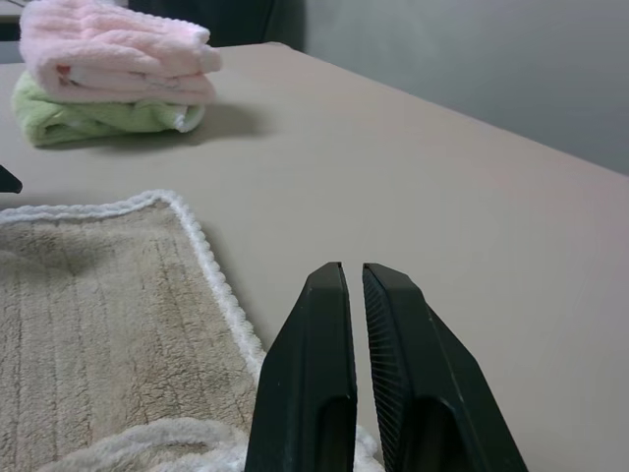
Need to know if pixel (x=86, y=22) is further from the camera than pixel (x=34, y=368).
Yes.
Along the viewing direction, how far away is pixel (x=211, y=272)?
20.7 centimetres.
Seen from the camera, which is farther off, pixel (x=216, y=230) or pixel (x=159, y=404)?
Pixel (x=216, y=230).
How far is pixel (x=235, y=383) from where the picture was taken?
16.0 centimetres.
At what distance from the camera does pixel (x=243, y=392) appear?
15.7 centimetres.
